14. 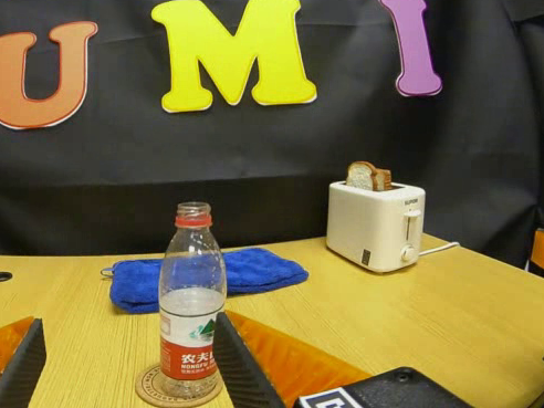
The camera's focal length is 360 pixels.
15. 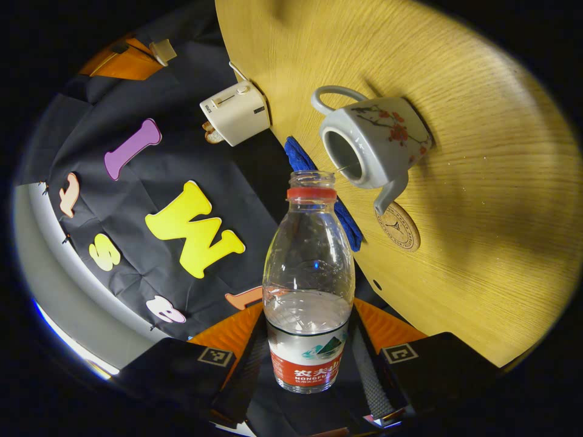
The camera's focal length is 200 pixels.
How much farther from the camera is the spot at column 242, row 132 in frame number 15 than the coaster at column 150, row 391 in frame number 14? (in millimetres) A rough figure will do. 196 mm
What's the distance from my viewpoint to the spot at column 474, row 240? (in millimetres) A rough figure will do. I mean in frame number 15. ~118 mm
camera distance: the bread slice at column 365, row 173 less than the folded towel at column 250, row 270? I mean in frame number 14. no
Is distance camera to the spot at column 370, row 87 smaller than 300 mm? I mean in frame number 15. yes
